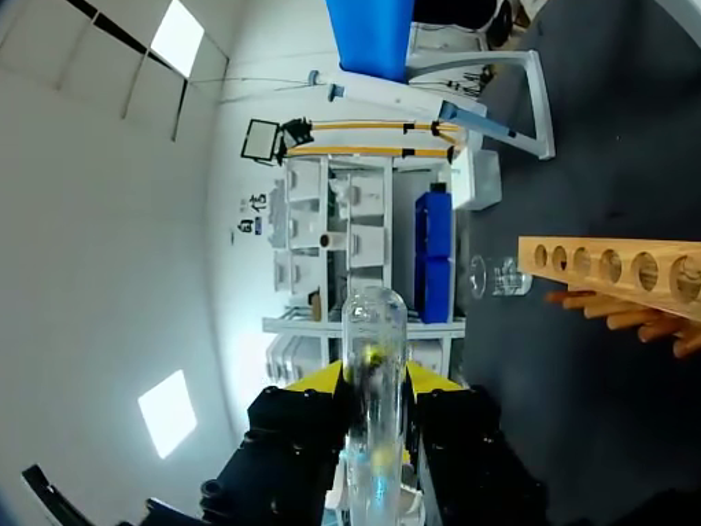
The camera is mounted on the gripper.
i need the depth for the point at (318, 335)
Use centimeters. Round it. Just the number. 192
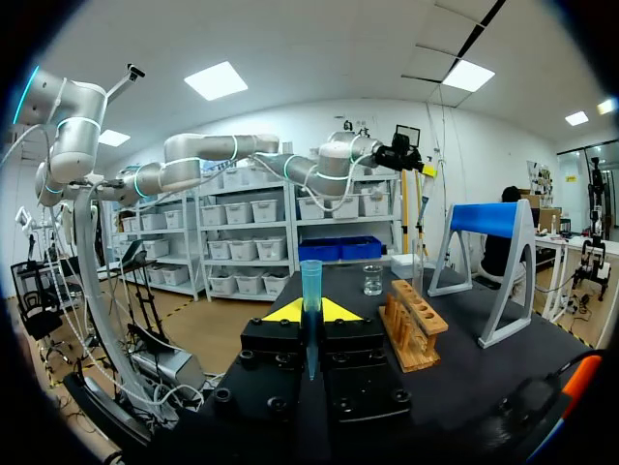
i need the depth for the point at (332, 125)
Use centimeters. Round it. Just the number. 251
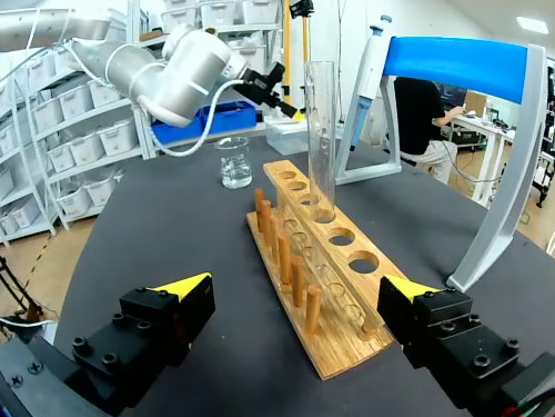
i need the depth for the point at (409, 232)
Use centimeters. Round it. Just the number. 29
